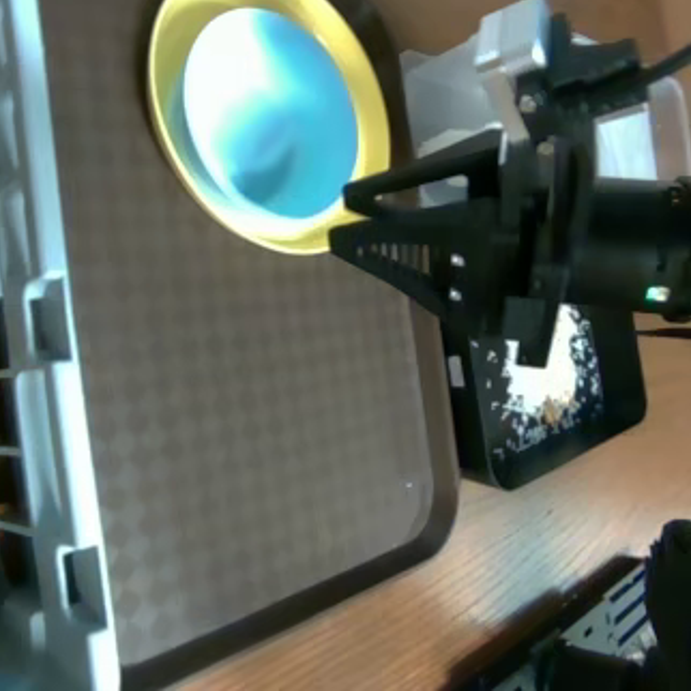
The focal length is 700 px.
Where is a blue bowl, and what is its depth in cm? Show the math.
Position in the image: (267, 99)
Edges: (270, 11), (270, 215)
Size in the image = 215 − 11 = 204 px
Real size ≈ 12.3 cm
Depth = focal length × real size / size in the image = 700 × 12.3 / 204 = 42.2 cm
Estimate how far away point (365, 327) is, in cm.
48.1
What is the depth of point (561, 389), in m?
0.641
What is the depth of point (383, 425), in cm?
48.0
